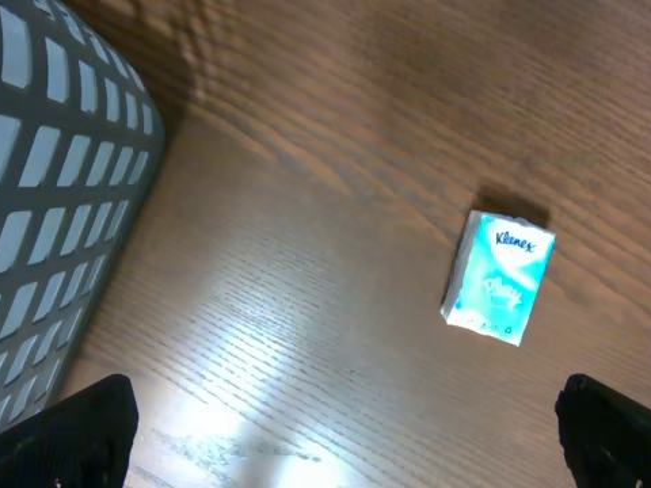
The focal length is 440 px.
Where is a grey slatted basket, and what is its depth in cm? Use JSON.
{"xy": [35, 129], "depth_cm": 15.2}
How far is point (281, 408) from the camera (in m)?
0.32
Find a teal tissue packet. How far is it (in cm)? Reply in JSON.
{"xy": [506, 246], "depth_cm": 27.3}
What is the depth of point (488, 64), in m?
0.29
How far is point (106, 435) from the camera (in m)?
0.09
